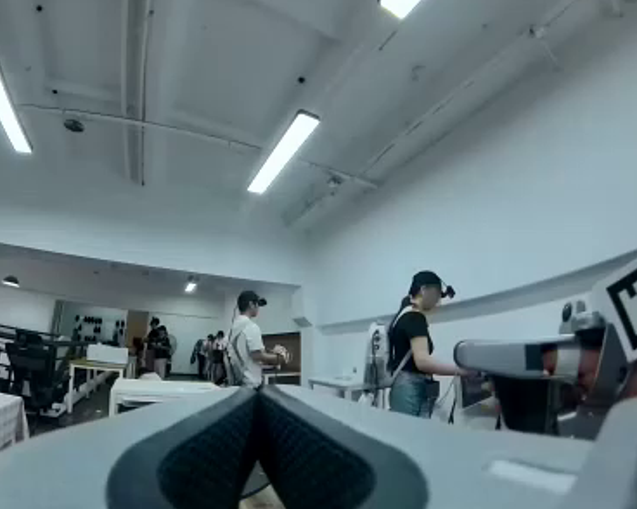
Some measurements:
Prompt: what depth is the spot at pixel (x=443, y=343) at
Response: 241 cm

Prompt: farther from camera: the spot at pixel (x=289, y=128) than the spot at pixel (x=92, y=187)? Yes or no?
Response: no

Prompt: Could you estimate how far the spot at pixel (x=224, y=167) is from the camera?
Response: 329 cm

Prompt: Tell me if the spot at pixel (x=102, y=104) is beyond 85 cm from the camera. Yes or no?
Response: yes

Prompt: how far away is the spot at pixel (x=328, y=92) from the camera in this shot
Response: 218 cm

Prompt: depth from camera for the spot at pixel (x=44, y=180)
Response: 232 cm

